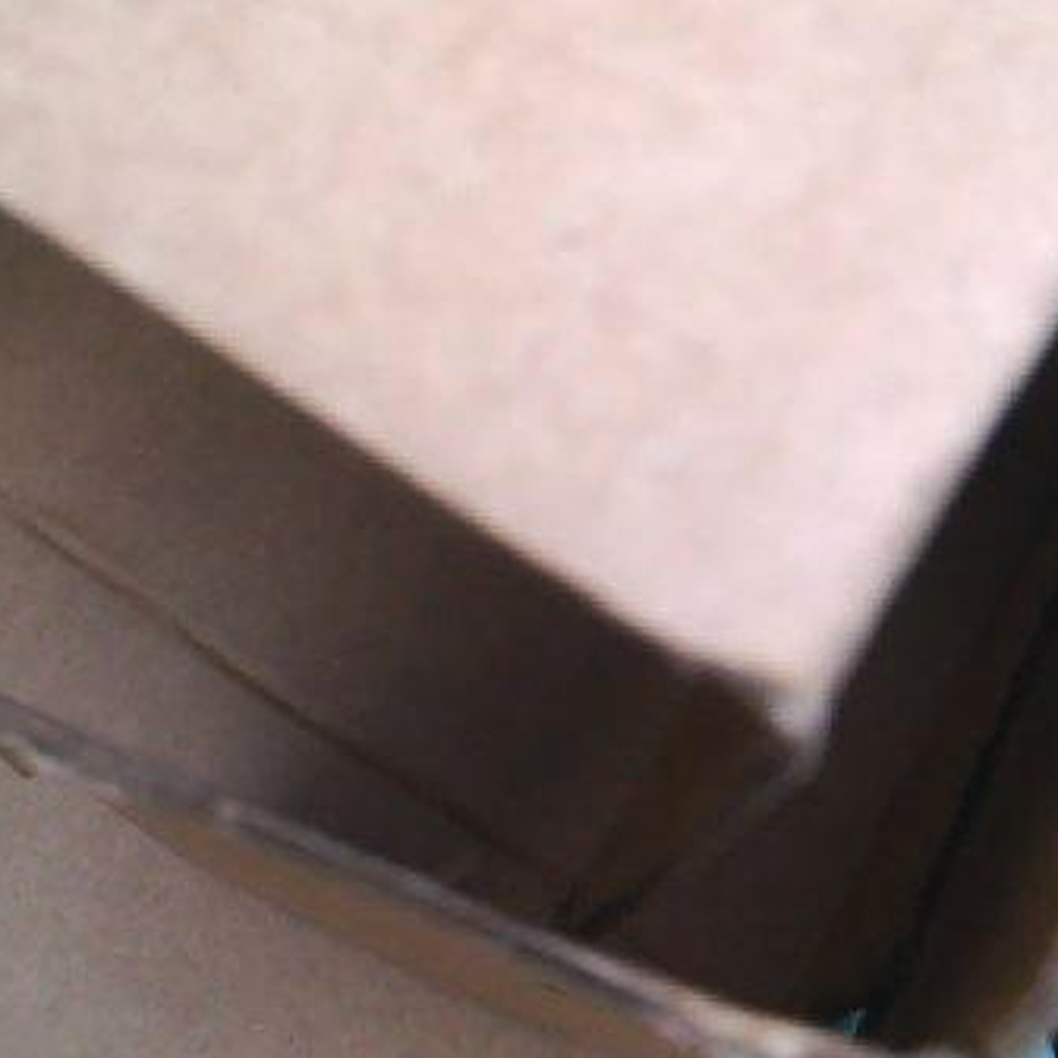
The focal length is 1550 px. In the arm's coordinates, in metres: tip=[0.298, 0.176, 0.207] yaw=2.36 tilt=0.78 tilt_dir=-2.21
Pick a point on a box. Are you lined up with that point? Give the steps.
Box: at (439, 549)
Going straight down, the gripper lands at: (598, 943)
Error right in the image ≈ -0.026 m
Error up in the image ≈ 0.063 m
Image right, in the arm's axes = (cos(yaw), sin(yaw)) = (cos(2.36), sin(2.36)) = (-0.710, 0.704)
Image up, in the arm's axes = (-sin(yaw), cos(yaw)) = (-0.704, -0.710)
Move = error right · image right + error up · image up = -0.026 · (-0.710, 0.704) + 0.063 · (-0.704, -0.710) = (-0.026, -0.063) m
New position = tip + move = (0.298, 0.176) + (-0.026, -0.063) = (0.272, 0.113) m
Distance to move = √((-0.026)² + (-0.063)²) = 0.068 m
Lined up (within 0.02 m)? 0.068 ≥ 0.02, so no
